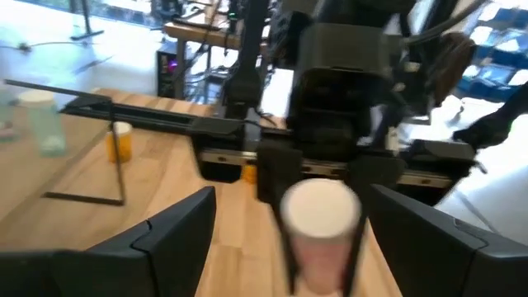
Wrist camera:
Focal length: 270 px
Input: If you guide a person facing the camera toward the small teal bottle seen at column 37, row 100 by clock directions, with 12 straight ahead, is it closer to 3 o'clock or 9 o'clock?
a: 3 o'clock
b: 9 o'clock
Output: a
Input: Suppose a sound pulse were emitted from the camera. Which would it hit later, the small teal bottle seen at column 37, row 100 or the pink bottle seen at column 319, row 206?
a: the pink bottle
b: the small teal bottle
Output: b
Input: In the camera's view, which way would the small teal bottle seen at column 37, row 100 need to slide to line up with the pink bottle seen at column 319, row 206: right or left?
a: left
b: right
Output: b
Input: In standard image coordinates, where y grows downward, which of the pink bottle seen at column 319, row 206 or the small teal bottle seen at column 37, row 100 has the larger y value?
a: the small teal bottle
b: the pink bottle
Output: b
